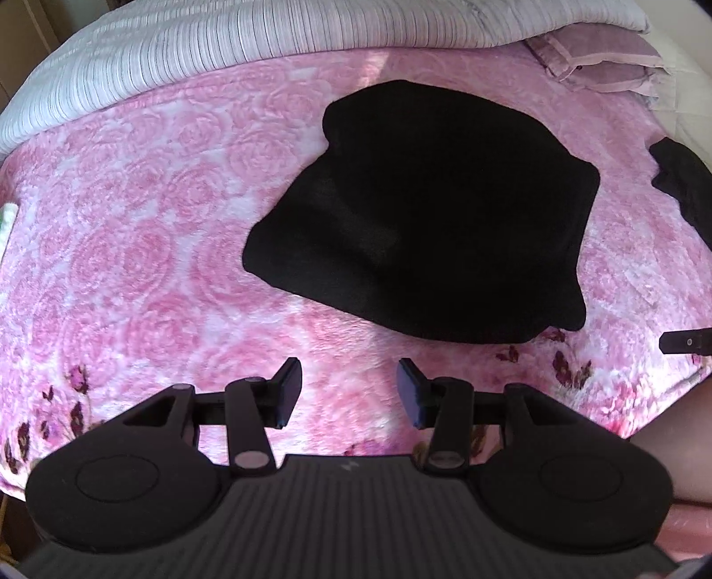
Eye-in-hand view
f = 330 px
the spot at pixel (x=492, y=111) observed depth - 440 mm
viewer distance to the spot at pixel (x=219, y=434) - 302 mm
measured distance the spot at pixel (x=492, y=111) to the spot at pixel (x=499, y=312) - 326 mm
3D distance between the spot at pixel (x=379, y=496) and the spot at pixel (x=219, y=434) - 311 mm
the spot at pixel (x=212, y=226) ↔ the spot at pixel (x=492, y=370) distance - 393 mm
